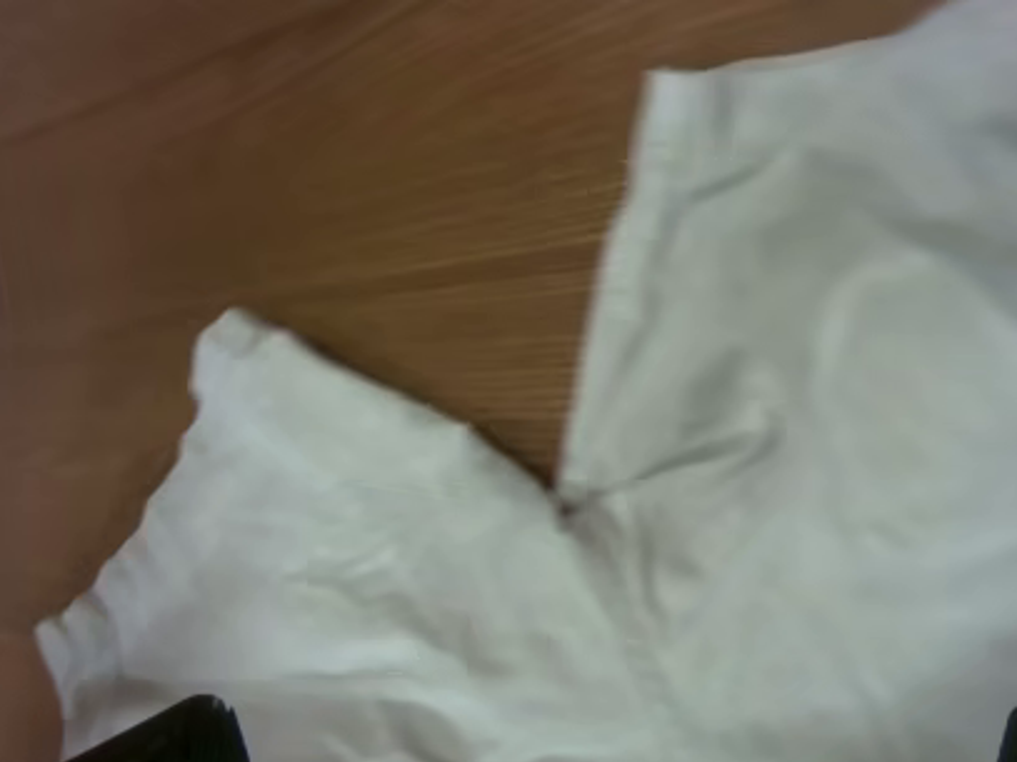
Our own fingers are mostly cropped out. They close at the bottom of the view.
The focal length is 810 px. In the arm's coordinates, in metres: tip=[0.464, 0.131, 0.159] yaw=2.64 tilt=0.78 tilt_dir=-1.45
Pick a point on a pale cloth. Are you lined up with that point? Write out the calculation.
Pale cloth: at (995, 440)
Where the gripper would land if lowered vertically: (907, 652)
Gap right in the picture ≈ 0.029 m
Gap up in the picture ≈ 0.060 m
Picture right, in the arm's axes = (cos(yaw), sin(yaw)) = (cos(2.64), sin(2.64)) = (-0.877, 0.481)
Picture up, in the arm's axes = (-sin(yaw), cos(yaw)) = (-0.481, -0.877)
Move = gap right × picture right + gap up × picture up = 0.029 × (-0.877, 0.481) + 0.060 × (-0.481, -0.877) = (-0.054, -0.039) m
New position = tip + move = (0.464, 0.131) + (-0.054, -0.039) = (0.410, 0.092) m
Length of the move = √((-0.054)² + (-0.039)²) = 0.067 m
Lined up (within 0.02 m)? 0.067 ≥ 0.02, so no
